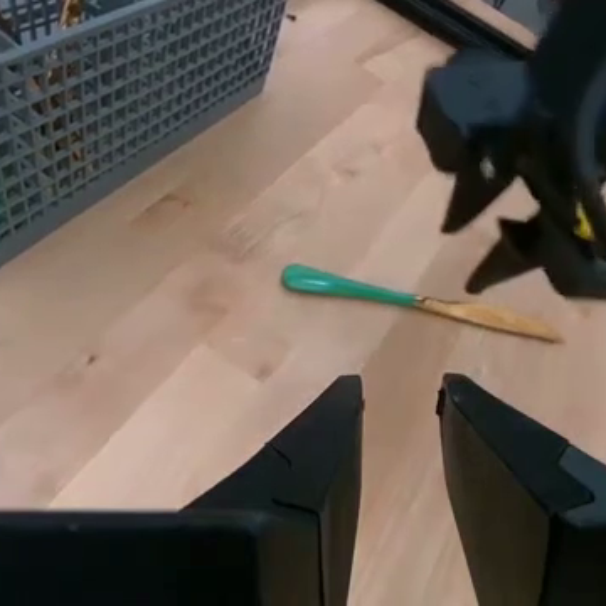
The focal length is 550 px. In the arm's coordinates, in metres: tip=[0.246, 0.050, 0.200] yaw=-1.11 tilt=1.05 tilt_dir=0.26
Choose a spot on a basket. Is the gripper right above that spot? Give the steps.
Basket: pixel (24, 110)
Spot straight below the gripper: (240, 597)
Gap right in the picture ≈ -0.147 m
Gap up in the picture ≈ 0.188 m
Picture right, in the arm's axes = (cos(yaw), sin(yaw)) = (cos(-1.11), sin(-1.11)) = (0.445, -0.896)
Picture up, in the arm's axes = (-sin(yaw), cos(yaw)) = (0.896, 0.445)
Move = gap right × picture right + gap up × picture up = -0.147 × (0.445, -0.896) + 0.188 × (0.896, 0.445) = (0.103, 0.215) m
Goal = tip + move = (0.246, 0.050) + (0.103, 0.215) = (0.349, 0.265) m
Distance to move = √(0.103² + 0.215²) = 0.238 m
Lined up (within 0.02 m)? 0.238 ≥ 0.02, so no
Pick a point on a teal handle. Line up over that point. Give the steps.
Teal handle: pixel (305, 278)
Spot straight below the gripper: (240, 597)
Gap right in the picture ≈ 0.018 m
Gap up in the picture ≈ 0.198 m
Picture right, in the arm's axes = (cos(yaw), sin(yaw)) = (cos(-1.11), sin(-1.11)) = (0.445, -0.896)
Picture up, in the arm's axes = (-sin(yaw), cos(yaw)) = (0.896, 0.445)
Move = gap right × picture right + gap up × picture up = 0.018 × (0.445, -0.896) + 0.198 × (0.896, 0.445) = (0.185, 0.072) m
Goal = tip + move = (0.246, 0.050) + (0.185, 0.072) = (0.431, 0.122) m
Distance to move = √(0.185² + 0.072²) = 0.199 m
Already lined up (within 0.02 m)? 0.199 ≥ 0.02, so no
